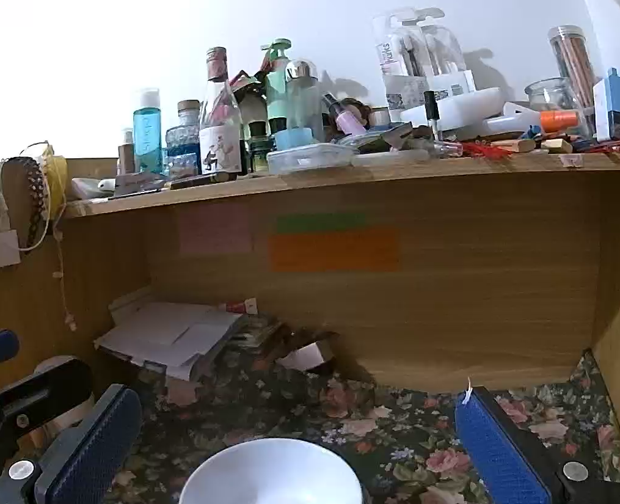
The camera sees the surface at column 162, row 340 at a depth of 503mm.
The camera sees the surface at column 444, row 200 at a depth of 510mm.
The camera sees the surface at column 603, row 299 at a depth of 421mm.
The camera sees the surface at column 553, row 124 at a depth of 298mm.
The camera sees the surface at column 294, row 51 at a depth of 551mm.
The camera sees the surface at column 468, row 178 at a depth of 493mm.
